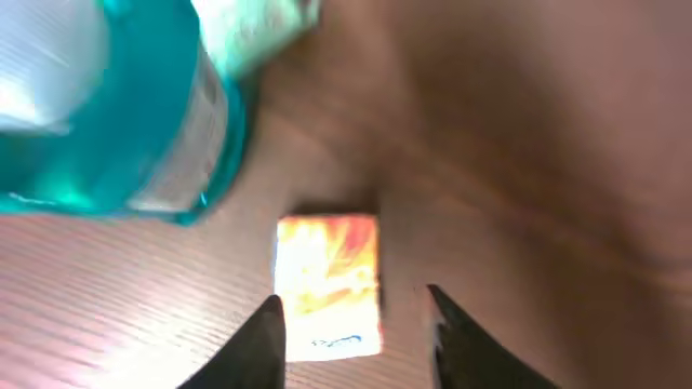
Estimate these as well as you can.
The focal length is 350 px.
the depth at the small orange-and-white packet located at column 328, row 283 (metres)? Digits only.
0.180
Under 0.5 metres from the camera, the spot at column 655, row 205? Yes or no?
Yes
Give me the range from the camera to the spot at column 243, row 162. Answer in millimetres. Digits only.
205
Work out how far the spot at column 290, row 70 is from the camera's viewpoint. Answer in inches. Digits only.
8.3
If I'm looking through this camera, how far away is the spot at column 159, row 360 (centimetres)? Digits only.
19.2
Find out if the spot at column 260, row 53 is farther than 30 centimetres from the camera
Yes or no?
No
